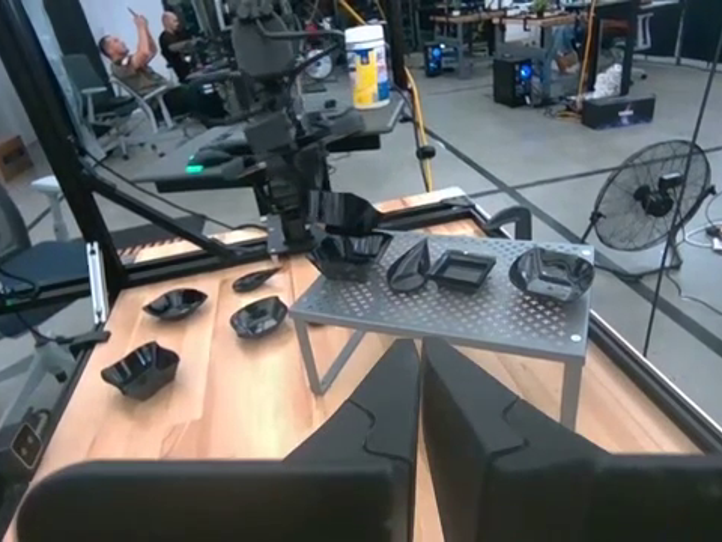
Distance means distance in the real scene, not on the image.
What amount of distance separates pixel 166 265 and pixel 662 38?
20.305 feet

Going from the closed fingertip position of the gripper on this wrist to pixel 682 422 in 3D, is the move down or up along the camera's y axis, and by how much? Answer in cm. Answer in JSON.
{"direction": "down", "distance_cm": 14.2}

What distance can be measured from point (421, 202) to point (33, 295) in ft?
2.660

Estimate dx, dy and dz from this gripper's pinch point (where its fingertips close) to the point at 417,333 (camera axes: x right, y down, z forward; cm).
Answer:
(4.5, 4.5, 39.7)

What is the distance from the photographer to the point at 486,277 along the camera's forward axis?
0.545 meters

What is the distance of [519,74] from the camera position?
191.63 inches

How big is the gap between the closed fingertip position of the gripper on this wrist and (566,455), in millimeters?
52

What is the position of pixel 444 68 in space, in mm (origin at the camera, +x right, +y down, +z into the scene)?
(1107, -2666, 6441)

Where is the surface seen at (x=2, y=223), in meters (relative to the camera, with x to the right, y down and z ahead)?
(-1.437, -0.190, 1.988)

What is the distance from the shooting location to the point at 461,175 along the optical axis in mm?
3544

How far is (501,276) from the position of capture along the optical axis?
0.551 meters

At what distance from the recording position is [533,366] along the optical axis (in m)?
0.628

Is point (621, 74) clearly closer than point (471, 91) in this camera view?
Yes

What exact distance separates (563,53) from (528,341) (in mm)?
5151

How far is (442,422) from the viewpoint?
8.2 cm

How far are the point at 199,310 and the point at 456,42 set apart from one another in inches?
250.83

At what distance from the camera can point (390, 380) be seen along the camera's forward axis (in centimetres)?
8.1

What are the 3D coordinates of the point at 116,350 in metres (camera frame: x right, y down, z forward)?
(-0.387, 0.125, 0.784)

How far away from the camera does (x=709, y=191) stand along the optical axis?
6.814ft

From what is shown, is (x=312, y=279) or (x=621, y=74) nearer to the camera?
(x=312, y=279)

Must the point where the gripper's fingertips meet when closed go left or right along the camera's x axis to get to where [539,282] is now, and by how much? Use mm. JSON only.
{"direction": "right", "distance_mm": 175}

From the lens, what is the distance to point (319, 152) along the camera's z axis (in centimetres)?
64.2

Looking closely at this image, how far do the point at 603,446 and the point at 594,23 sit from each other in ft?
15.548

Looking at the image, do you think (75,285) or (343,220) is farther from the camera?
(75,285)

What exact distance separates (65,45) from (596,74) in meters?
5.202

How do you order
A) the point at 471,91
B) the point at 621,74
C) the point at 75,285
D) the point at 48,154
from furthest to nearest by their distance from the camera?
1. the point at 471,91
2. the point at 621,74
3. the point at 75,285
4. the point at 48,154

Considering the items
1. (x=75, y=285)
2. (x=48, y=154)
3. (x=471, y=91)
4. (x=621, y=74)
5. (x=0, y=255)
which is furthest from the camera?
(x=471, y=91)
